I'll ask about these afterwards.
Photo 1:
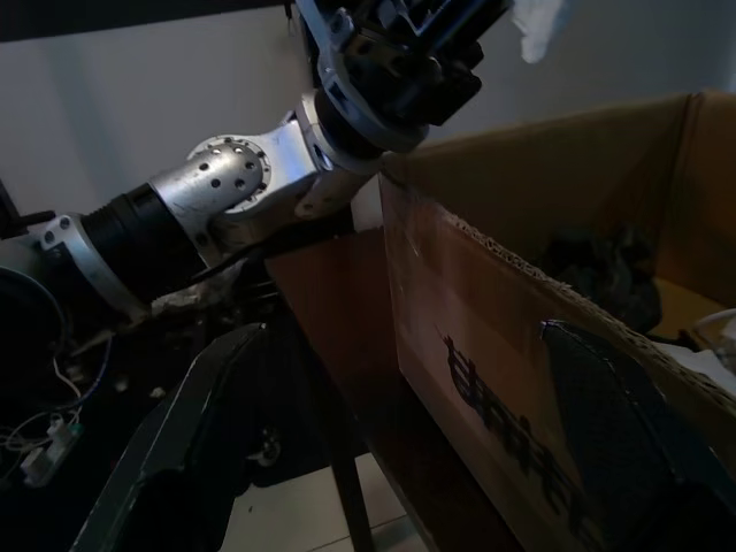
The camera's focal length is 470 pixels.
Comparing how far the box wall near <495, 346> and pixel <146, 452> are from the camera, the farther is the box wall near <495, 346>.
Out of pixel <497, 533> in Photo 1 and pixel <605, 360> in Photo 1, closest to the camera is pixel <605, 360> in Photo 1.
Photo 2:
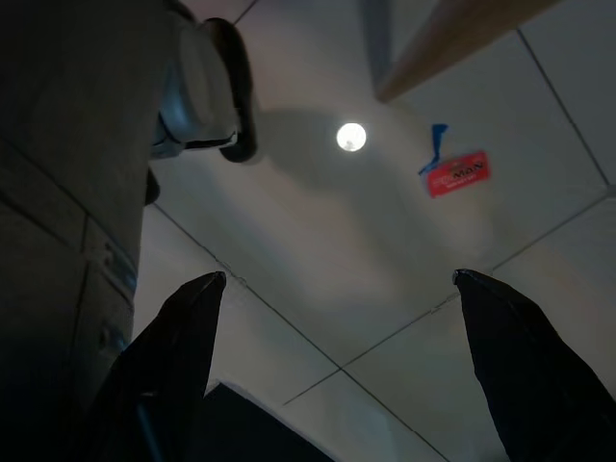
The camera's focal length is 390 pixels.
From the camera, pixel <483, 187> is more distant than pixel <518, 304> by 51.6 cm.
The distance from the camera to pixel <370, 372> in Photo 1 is 39.2 cm.
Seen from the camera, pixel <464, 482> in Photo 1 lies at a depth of 28.4 cm.
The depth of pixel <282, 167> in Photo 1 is 24.9 cm.
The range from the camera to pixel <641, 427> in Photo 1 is 7.3 cm.
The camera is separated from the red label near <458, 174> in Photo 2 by 59.6 cm.
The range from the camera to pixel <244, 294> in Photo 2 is 66.7 cm.
